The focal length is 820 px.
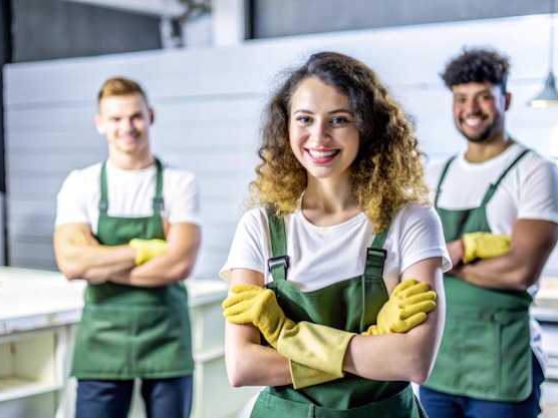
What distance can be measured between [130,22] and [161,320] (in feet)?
11.2

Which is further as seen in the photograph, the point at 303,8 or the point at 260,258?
the point at 303,8

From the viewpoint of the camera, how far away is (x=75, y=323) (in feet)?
10.9

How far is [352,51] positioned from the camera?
14.8ft

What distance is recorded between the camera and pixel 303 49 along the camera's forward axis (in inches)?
183

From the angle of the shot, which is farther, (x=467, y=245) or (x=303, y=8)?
(x=303, y=8)

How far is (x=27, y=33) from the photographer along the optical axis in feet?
19.4

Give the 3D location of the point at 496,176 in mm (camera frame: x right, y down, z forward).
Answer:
(728, -108, 2739)

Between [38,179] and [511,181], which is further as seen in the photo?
[38,179]

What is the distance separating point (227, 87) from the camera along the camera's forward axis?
4.95 m

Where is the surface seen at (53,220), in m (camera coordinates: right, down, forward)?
(-1.56, 0.08, 5.67)

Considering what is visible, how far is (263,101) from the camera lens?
2.22 meters

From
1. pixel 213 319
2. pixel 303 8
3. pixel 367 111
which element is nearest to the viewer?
pixel 367 111

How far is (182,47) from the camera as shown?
18.3 feet

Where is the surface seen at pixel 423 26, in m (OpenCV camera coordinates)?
(0.77, -0.97, 4.36)

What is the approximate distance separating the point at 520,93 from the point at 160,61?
2.27 metres

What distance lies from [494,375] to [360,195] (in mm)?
1106

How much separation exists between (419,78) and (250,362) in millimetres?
2902

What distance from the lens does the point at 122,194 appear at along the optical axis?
3.15 meters

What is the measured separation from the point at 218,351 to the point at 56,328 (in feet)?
3.26

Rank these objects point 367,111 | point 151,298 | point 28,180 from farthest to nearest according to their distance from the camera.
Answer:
point 28,180
point 151,298
point 367,111

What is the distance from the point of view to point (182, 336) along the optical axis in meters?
3.20

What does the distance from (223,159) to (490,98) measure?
96.0 inches
